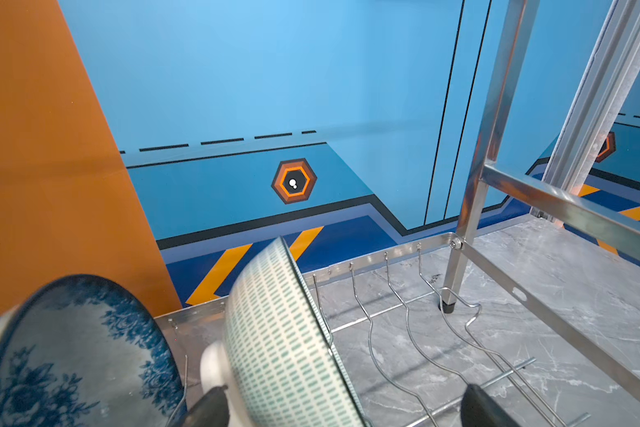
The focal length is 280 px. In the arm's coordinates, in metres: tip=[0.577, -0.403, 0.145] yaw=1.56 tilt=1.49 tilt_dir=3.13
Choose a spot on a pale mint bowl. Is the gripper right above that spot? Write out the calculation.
Pale mint bowl: at (293, 364)
Going straight down, the gripper lands at: (346, 414)
Error right in the image ≈ -0.020 m
Error up in the image ≈ 0.010 m
Image right, in the arm's axes = (cos(yaw), sin(yaw)) = (cos(1.56), sin(1.56)) = (0.011, 1.000)
Image up, in the arm's axes = (-sin(yaw), cos(yaw)) = (-1.000, 0.011)
Move = error right × image right + error up × image up = -0.020 × (0.011, 1.000) + 0.010 × (-1.000, 0.011) = (-0.010, -0.020) m
Target = tip + move = (0.577, -0.403) + (-0.010, -0.020) = (0.567, -0.423) m
Distance to move = √((-0.010)² + (-0.020)²) = 0.022 m
Lined up (within 0.02 m)? 0.022 ≥ 0.02, so no
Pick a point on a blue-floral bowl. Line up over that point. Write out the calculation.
Blue-floral bowl: at (66, 385)
Going straight down, the gripper lands at: (346, 414)
Error right in the image ≈ -0.140 m
Error up in the image ≈ 0.029 m
Image right, in the arm's axes = (cos(yaw), sin(yaw)) = (cos(1.56), sin(1.56)) = (0.011, 1.000)
Image up, in the arm's axes = (-sin(yaw), cos(yaw)) = (-1.000, 0.011)
Move = error right × image right + error up × image up = -0.140 × (0.011, 1.000) + 0.029 × (-1.000, 0.011) = (-0.031, -0.140) m
Target = tip + move = (0.577, -0.403) + (-0.031, -0.140) = (0.546, -0.543) m
Distance to move = √((-0.031)² + (-0.140)²) = 0.143 m
Already lined up (within 0.02 m)? 0.143 ≥ 0.02, so no
